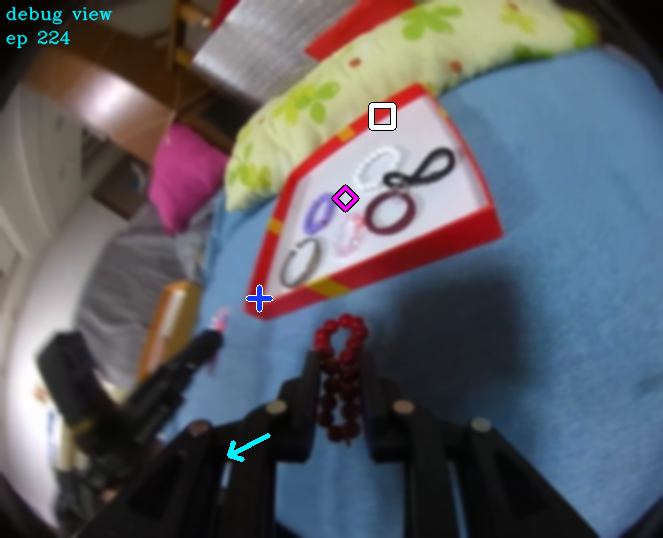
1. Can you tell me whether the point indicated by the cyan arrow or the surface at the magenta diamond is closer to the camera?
The point indicated by the cyan arrow.
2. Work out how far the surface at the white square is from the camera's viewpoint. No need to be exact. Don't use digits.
Twenty-nine centimetres.
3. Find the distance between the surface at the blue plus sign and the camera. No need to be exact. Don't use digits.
Thirty centimetres.
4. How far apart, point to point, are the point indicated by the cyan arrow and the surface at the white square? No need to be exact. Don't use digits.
Thirty-nine centimetres.
